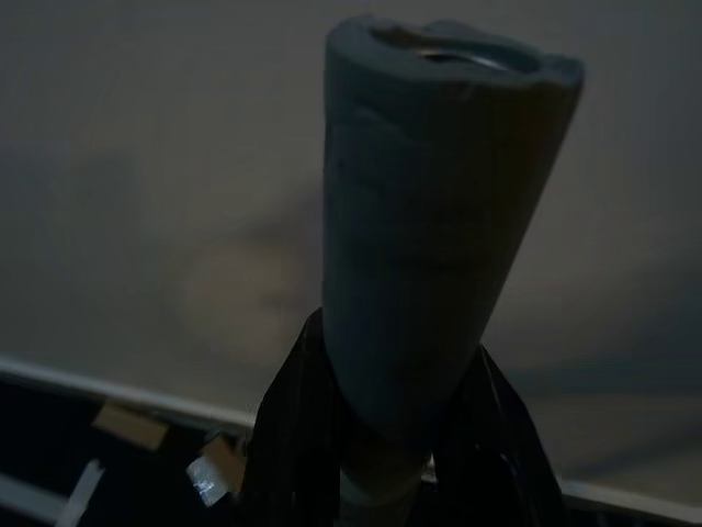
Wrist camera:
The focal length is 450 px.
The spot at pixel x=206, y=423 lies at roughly 50.9 cm from the camera.
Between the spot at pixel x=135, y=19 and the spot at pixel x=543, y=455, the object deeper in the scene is the spot at pixel x=135, y=19.
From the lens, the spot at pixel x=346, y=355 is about 6.6 cm away.
